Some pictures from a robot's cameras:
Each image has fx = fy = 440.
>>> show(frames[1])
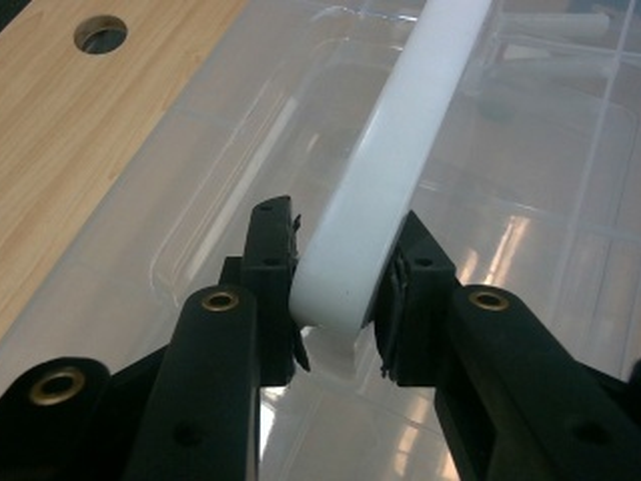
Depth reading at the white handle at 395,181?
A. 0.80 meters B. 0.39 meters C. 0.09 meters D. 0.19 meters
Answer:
C.
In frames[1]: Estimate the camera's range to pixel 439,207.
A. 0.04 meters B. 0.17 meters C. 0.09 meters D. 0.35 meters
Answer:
D.
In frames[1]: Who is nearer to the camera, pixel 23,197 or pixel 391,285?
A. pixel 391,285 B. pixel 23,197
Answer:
A.
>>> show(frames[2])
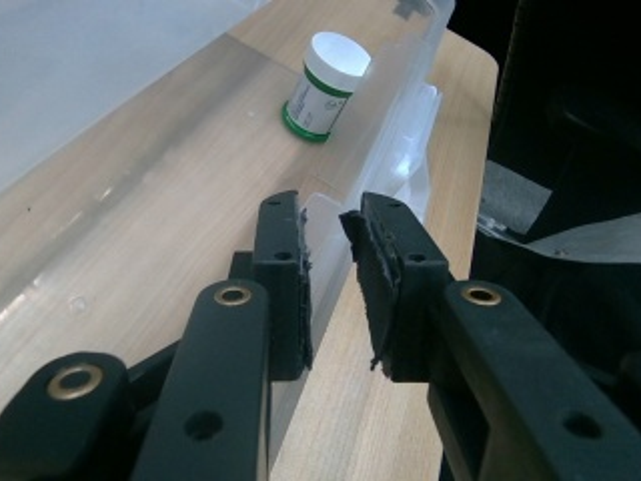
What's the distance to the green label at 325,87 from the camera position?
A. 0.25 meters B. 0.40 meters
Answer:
A.
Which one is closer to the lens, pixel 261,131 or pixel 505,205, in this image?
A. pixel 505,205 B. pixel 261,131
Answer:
B.
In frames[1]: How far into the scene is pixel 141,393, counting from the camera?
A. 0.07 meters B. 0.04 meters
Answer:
A.
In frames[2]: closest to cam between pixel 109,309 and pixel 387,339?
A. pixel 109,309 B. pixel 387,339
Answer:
B.
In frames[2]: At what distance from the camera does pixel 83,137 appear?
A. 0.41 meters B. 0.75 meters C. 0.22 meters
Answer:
C.
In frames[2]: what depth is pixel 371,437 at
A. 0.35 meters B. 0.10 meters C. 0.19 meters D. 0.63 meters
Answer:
C.
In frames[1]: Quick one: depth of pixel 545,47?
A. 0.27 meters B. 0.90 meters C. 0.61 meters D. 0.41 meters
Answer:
D.
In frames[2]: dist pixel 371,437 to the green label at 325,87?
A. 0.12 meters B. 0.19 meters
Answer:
B.
